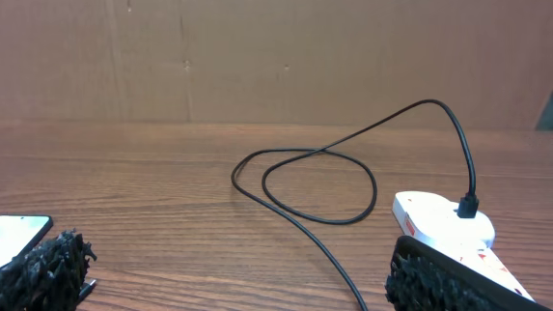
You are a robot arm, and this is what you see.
Must the jaws be moved left so they line up with the phone @ (11,234)? Answer in JSON. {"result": true}
Along the gripper's pointing direction, how far is the fingertip plane from the phone @ (11,234)? Answer in inches. Answer in JSON. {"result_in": 7.8}
